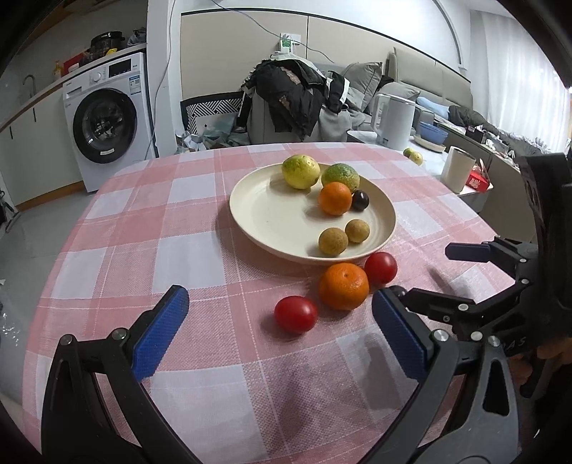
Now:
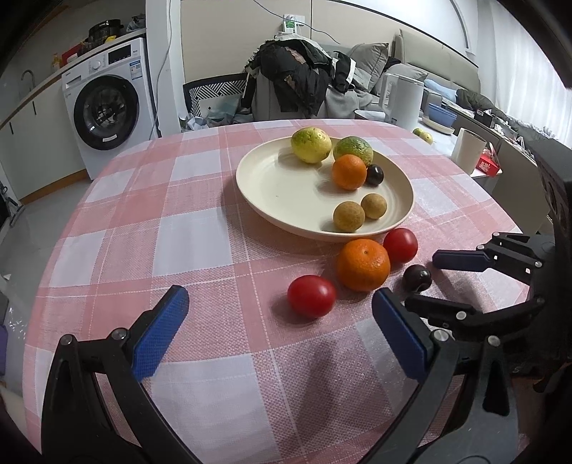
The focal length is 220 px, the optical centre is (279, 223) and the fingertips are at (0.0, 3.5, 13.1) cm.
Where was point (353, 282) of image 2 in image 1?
[333, 302]
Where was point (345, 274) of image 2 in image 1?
[326, 295]
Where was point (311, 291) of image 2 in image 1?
[296, 310]
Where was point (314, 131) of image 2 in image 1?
[304, 159]
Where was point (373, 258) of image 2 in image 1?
[352, 281]
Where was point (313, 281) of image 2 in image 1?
[297, 300]
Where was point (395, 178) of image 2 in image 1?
[380, 202]
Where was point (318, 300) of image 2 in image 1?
[302, 318]
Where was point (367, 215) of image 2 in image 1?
[350, 239]
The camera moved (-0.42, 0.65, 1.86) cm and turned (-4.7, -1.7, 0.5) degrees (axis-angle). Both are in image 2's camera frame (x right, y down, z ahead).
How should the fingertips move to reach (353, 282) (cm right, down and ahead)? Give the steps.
Same point in image 1: (333, 302)
Lens distortion: small
Corrected for the turn = (333, 302) rotated by (4.7, 1.7, -0.5) degrees = (339, 282)
Shift in x = 339 − 353 = -14 px
Pixels from centre = 339 − 279 = 60 px
Depth = (focal length × move right − pixels from centre × move ahead) ÷ shift = (220 × (-0.42) − 60 × 1.86) ÷ (-14) = (-92.4 − 111.6) ÷ (-14) = -204 ÷ (-14) = 14.6 cm
Right of the camera ≈ 5.3 cm
Down from the camera ≈ 4.2 cm
Offset = (right, down, depth) − fingertips = (5.3, 4.2, 14.6) − (0.0, 3.5, 13.1) = (5.3, 0.7, 1.5) cm
Would the fingertips close on that exact spot? no
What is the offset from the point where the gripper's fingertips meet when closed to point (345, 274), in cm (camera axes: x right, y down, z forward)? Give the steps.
Same point in image 1: (326, 295)
Lens distortion: small
Corrected for the turn = (326, 295) rotated by (4.7, 1.7, -0.5) degrees = (332, 275)
Shift in x = 332 − 345 = -13 px
Pixels from centre = 332 − 279 = 53 px
Depth = (focal length × move right − pixels from centre × move ahead) ÷ shift = (220 × (-0.42) − 53 × 1.86) ÷ (-13) = (-92.4 − 98.58) ÷ (-13) = -190.98 ÷ (-13) = 14.7 cm
Right of the camera ≈ 4.7 cm
Down from the camera ≈ 3.6 cm
Offset = (right, down, depth) − fingertips = (4.7, 3.6, 14.7) − (0.0, 3.5, 13.1) = (4.7, 0.1, 1.6) cm
Would the fingertips close on that exact spot? no
